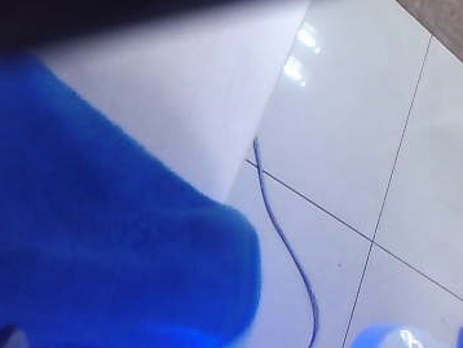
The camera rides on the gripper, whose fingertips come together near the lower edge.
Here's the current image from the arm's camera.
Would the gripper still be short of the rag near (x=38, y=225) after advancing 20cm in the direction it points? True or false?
false
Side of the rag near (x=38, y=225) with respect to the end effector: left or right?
Pretty sure it's left.
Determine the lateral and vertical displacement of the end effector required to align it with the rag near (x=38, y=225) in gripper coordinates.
Move the gripper 7.4cm left and 4.9cm down.
